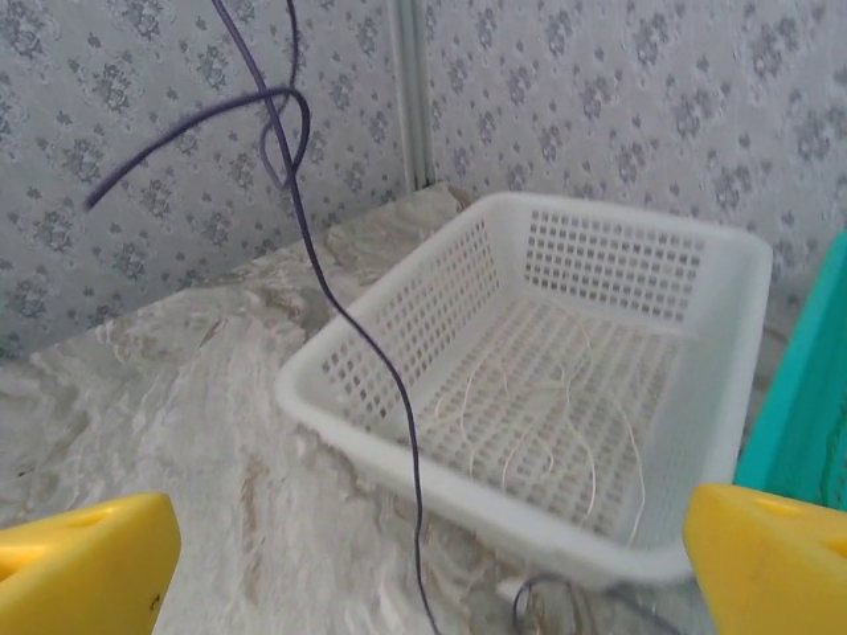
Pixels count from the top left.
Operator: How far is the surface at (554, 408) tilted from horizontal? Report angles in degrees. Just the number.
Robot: 0
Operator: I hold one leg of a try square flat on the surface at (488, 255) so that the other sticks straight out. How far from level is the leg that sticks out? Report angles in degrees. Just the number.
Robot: 15
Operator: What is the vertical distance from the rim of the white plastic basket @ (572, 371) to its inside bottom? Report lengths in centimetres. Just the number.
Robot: 10
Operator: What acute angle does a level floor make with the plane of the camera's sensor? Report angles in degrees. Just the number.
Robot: 54
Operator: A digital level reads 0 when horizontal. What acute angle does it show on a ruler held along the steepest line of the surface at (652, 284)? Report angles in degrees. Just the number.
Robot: 75
